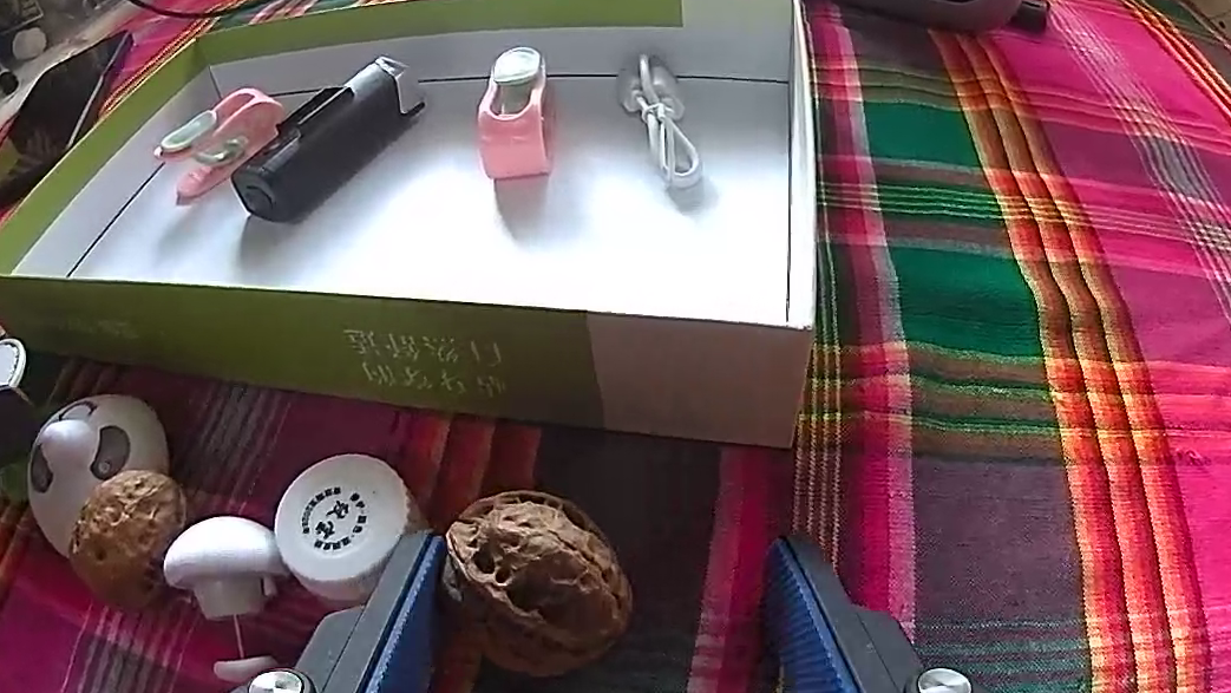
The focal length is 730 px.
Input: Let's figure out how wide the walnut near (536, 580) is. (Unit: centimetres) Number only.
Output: 2.6
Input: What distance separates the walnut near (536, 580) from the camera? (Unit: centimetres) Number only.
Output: 10.8
